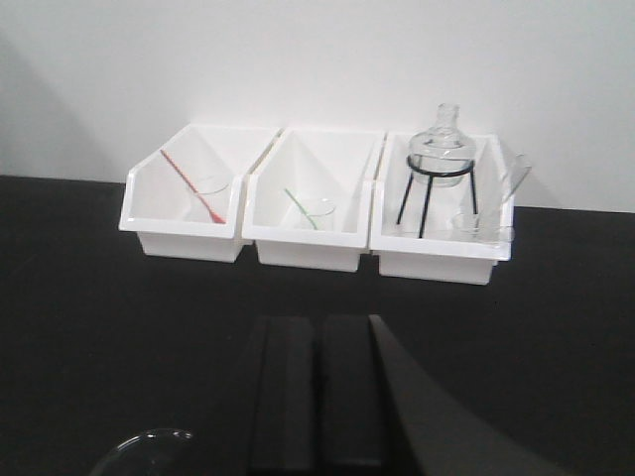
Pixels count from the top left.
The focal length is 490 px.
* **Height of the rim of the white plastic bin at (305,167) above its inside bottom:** 4.1in
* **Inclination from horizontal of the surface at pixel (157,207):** 80 degrees
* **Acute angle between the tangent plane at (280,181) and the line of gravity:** 6 degrees
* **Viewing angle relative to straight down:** 58 degrees
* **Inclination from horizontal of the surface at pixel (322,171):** 79 degrees
